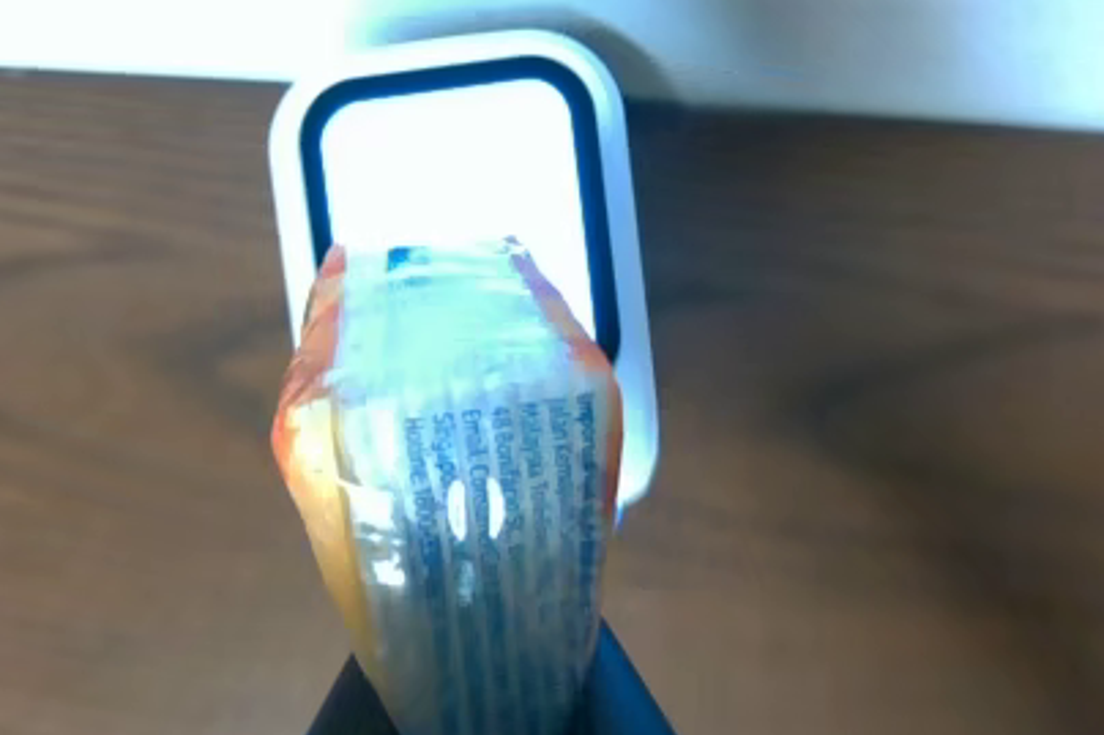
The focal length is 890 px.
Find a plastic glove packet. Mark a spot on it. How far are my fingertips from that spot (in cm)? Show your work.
Where the fingertips would meet: at (465, 699), depth ≈ 9.5 cm
Plastic glove packet: at (449, 419), depth ≈ 6.8 cm
Forward = object depth − fingertip depth = 6.8 − 9.5 = -2.7 cm
Right of the fingertips ≈ -0.1 cm
Down from the fingertips ≈ -3.1 cm
Distance = √(forward² + right² + down²) = √((-2.7)² + (-0.1)² + (-3.1)²) = 4.1 cm
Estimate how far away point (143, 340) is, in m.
0.303
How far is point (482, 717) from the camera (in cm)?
7.0
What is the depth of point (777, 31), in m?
0.306
